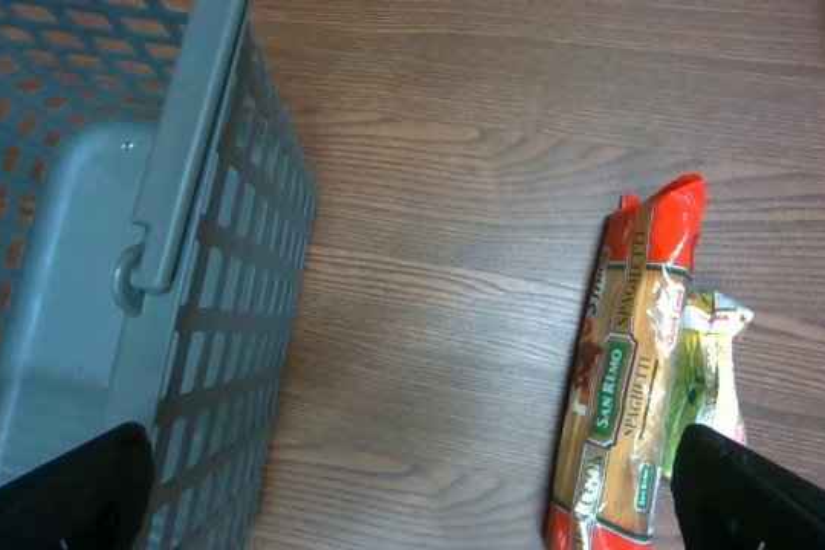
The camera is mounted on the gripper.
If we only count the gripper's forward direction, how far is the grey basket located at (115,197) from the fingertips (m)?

0.358 m from the fingertips.

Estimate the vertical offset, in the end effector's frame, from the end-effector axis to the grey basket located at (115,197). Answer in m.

Move 0.060 m down.

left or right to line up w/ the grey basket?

Left!

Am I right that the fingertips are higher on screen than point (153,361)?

No.

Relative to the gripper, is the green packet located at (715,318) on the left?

no

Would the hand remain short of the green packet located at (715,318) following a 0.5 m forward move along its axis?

no

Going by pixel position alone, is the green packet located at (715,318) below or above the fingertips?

In the frame, the green packet located at (715,318) is above the fingertips.

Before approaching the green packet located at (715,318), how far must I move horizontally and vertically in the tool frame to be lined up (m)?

Shift 0.218 m right and 0.106 m down.

